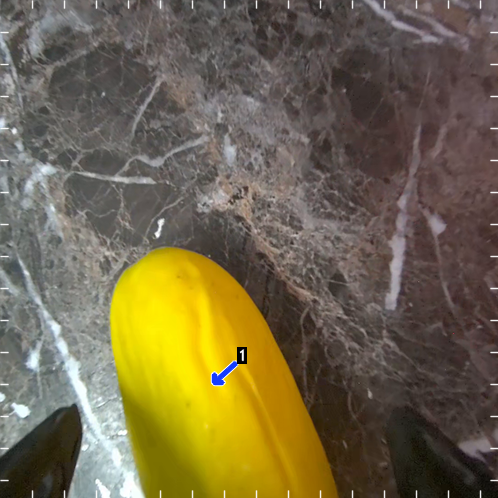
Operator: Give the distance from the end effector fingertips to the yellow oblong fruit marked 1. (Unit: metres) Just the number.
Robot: 0.020
